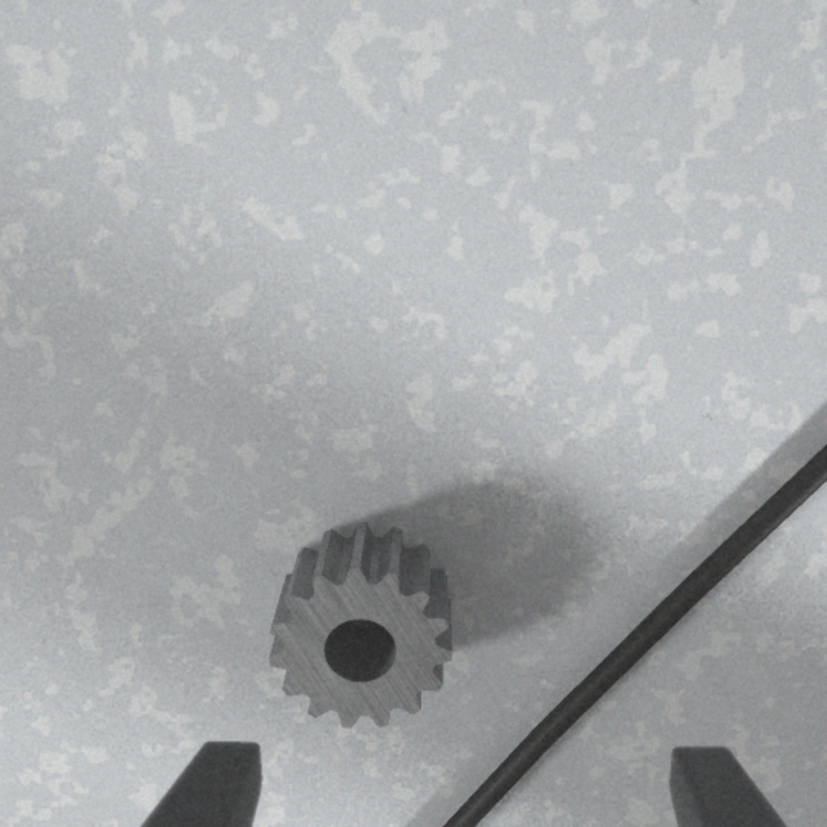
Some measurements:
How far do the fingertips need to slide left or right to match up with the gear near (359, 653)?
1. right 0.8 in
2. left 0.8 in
2. left 0.8 in
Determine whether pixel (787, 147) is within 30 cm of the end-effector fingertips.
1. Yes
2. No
1. Yes
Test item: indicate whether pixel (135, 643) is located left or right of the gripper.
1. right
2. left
2. left
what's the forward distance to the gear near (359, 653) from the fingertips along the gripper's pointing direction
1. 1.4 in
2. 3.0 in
2. 3.0 in
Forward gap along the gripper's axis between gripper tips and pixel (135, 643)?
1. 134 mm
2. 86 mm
2. 86 mm
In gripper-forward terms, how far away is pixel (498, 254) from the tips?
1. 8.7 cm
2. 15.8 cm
1. 8.7 cm
